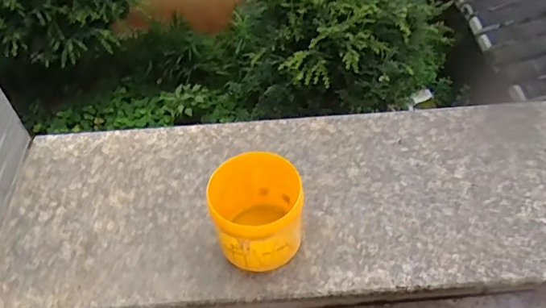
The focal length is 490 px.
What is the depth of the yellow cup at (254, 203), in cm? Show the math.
Endpoints: (254, 151), (254, 271)
Real size ≈ 12.6 cm
Apparent size = 271 - 151 = 120 px
Depth = focal length * real size / apparent size = 490 * 12.6 / 120 = 51.5 cm
